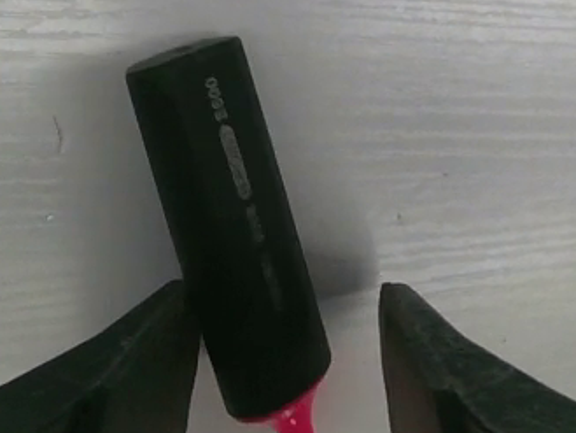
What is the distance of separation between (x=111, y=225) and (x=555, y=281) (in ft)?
0.340

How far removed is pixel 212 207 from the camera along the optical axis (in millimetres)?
127

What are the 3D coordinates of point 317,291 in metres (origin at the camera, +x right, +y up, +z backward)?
(0.007, -0.017, -0.154)

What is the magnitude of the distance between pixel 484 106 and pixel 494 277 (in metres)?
0.041

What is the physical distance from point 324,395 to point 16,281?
0.243ft

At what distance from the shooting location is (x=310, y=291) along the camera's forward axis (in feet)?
0.460

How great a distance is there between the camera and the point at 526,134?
14.8 cm

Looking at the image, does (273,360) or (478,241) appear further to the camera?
(478,241)

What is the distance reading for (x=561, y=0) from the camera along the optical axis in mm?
139

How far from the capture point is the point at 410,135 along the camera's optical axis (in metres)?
0.145

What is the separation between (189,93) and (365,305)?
65 mm

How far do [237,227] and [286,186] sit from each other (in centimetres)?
2.1

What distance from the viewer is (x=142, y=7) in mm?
129

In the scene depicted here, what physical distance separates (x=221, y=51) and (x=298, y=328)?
0.055 m

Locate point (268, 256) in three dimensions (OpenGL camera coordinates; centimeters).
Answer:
(-0.4, -0.8, -13.2)

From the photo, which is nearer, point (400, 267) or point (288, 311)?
point (288, 311)

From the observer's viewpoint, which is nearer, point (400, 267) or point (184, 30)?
point (184, 30)

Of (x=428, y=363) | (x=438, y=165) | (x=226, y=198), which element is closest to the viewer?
(x=428, y=363)

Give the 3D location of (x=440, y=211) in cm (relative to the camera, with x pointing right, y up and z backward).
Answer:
(3.4, 0.1, -15.2)

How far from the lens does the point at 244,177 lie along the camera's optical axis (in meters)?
0.128

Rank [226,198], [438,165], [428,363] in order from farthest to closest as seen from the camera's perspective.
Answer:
[438,165] → [226,198] → [428,363]

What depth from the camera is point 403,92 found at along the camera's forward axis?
0.141m

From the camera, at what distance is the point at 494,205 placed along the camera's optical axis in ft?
0.502
